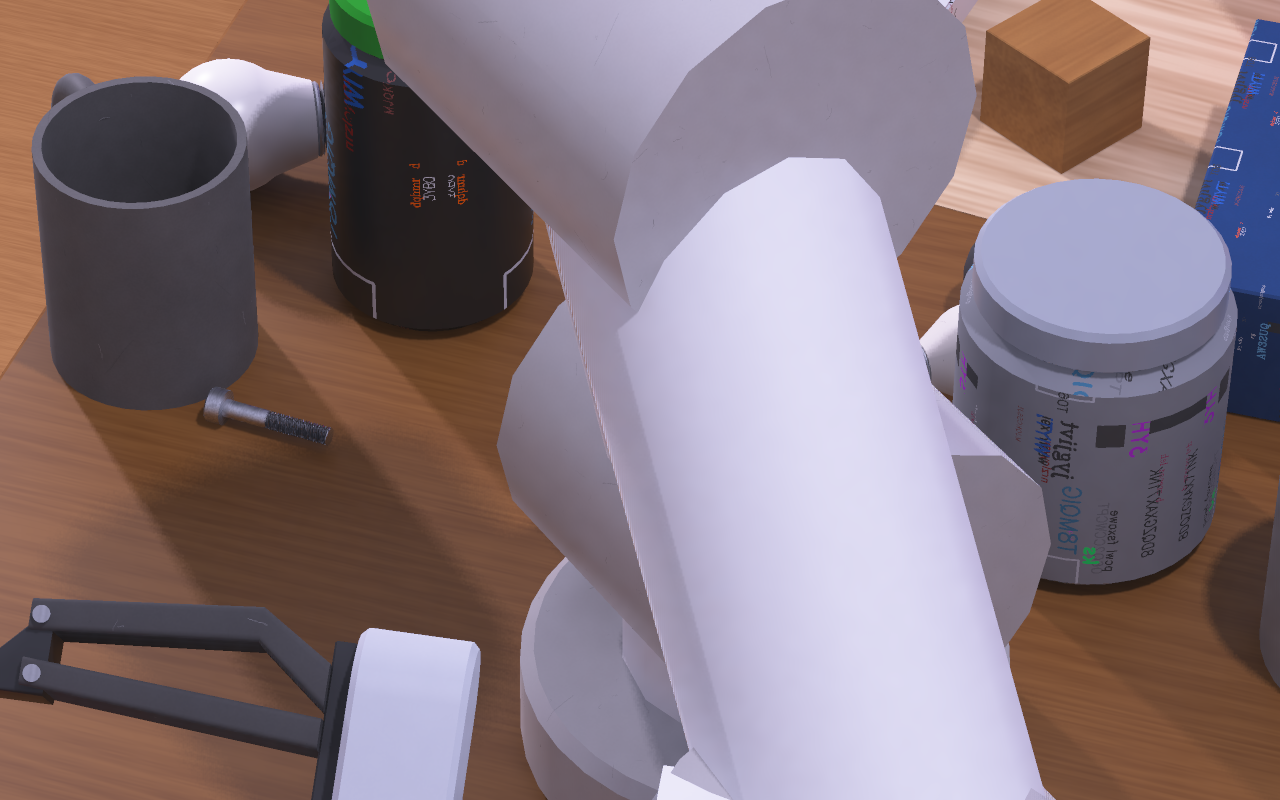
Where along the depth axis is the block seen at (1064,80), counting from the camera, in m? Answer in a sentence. The depth is 1.58 m.
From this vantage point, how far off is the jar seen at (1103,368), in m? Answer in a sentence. The depth is 1.39 m.
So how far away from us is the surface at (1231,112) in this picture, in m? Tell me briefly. 1.55 m.
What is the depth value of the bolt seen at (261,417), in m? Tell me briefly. Estimated at 1.50 m.
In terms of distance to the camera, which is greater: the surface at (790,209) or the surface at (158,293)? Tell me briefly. The surface at (158,293).
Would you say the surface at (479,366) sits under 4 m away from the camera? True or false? true
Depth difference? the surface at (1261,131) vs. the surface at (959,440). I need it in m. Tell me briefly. About 0.25 m further away.
